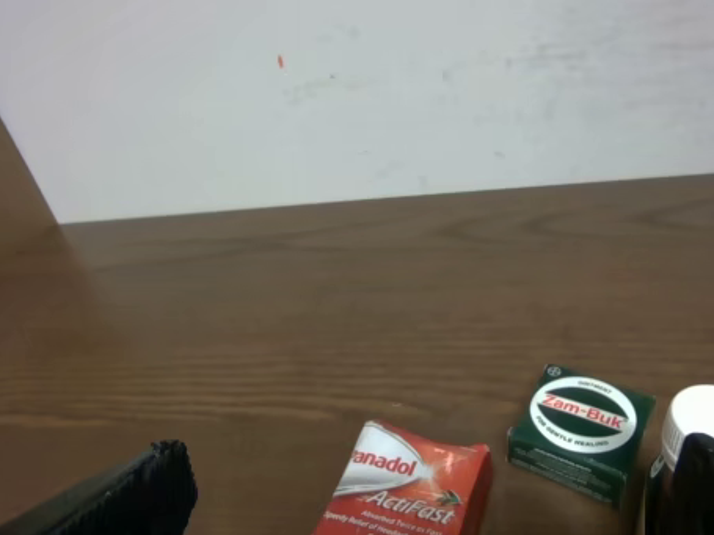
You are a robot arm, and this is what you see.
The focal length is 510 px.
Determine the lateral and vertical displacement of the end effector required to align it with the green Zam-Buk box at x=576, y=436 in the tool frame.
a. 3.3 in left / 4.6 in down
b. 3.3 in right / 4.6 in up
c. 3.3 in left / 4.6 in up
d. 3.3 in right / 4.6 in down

d

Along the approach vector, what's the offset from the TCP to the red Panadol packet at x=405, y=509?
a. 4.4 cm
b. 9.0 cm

b

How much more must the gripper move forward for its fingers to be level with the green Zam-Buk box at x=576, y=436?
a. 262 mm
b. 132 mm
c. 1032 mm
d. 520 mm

b

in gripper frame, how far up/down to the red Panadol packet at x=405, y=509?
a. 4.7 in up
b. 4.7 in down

b

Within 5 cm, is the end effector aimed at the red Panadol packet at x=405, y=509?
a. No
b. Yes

a

